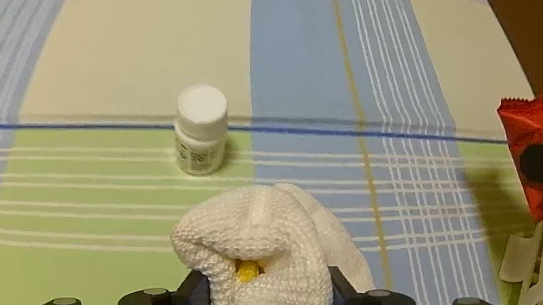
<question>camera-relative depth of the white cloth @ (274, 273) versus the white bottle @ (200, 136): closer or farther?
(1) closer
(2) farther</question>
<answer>(1)</answer>
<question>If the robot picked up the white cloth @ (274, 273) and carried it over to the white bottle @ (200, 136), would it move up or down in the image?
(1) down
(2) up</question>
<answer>(2)</answer>
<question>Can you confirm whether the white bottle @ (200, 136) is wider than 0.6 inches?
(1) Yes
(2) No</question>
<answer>(1)</answer>
